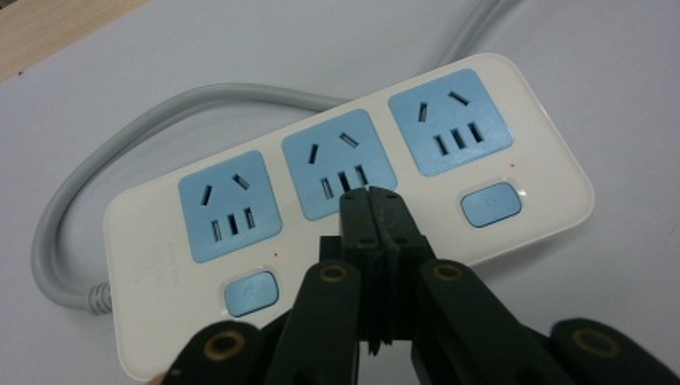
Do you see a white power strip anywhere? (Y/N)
Y.
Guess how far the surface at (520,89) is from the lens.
12.5 cm.
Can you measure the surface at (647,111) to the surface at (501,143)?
8.2 cm.
